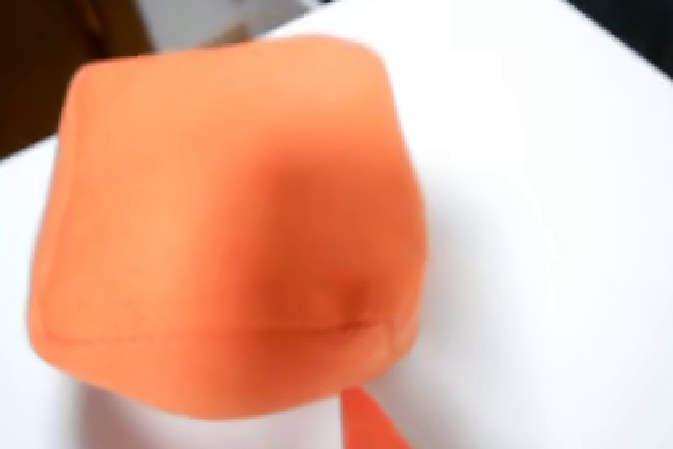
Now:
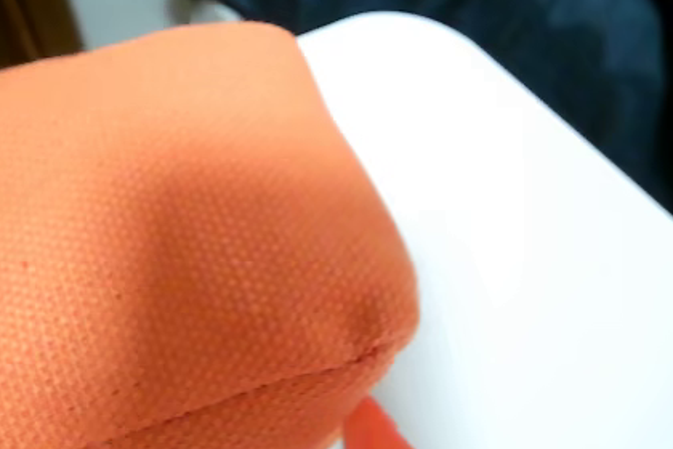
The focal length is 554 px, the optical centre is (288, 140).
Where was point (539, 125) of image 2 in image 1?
[599, 37]
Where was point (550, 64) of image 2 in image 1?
out of view
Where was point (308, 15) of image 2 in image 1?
out of view
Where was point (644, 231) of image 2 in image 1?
out of view
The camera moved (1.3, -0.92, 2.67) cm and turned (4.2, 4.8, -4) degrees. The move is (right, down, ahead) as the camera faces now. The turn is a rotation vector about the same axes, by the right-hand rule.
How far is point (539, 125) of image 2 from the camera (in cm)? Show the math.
In image 1: (599, 37)
Lens distortion: small
Corrected for the turn = (599, 37) rotated by (-4.2, -4.8, 4) degrees = (543, 101)
Parallax in y = 101 − 125 = -24 px
Pixels from centre = 101 − 140 = -39 px
Depth = (focal length × move down − pixels from centre × move ahead) ÷ parallax = (554 × (-0.92) − (-39) × 2.67) ÷ (-24) = (-509.68 − (-104.13)) ÷ (-24) = -405.55 ÷ (-24) = 16.9 cm
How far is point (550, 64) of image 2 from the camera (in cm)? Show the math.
In image 1: out of view, so can't triangulate
Depth ≈ 33.1 cm
